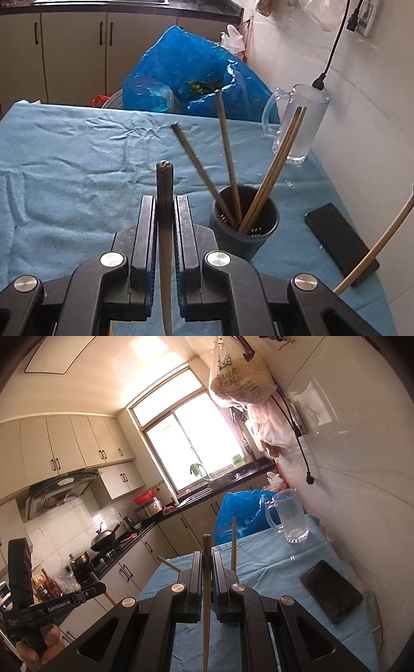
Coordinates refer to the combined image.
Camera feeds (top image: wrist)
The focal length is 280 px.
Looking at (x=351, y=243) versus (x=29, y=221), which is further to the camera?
(x=351, y=243)

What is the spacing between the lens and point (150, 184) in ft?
1.501

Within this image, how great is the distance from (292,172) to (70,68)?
135.0cm

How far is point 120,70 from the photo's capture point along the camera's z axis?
4.683 ft

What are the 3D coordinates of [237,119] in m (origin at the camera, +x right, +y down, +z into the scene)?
(0.081, -0.126, 0.731)

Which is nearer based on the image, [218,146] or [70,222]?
[70,222]

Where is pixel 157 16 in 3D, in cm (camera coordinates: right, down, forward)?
(-23.7, -77.6, 127.6)

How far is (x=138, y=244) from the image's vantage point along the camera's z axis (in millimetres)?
90

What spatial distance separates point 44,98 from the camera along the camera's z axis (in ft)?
4.753

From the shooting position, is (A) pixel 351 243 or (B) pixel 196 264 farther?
(A) pixel 351 243

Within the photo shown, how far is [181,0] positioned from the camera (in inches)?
57.86

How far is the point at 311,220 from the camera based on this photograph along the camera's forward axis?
46.3cm

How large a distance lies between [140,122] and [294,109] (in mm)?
317

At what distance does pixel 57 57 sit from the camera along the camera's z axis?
129.8cm

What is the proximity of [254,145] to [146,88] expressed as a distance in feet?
1.208

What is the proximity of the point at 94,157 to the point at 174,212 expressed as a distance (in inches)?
15.90

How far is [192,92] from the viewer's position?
0.881 meters
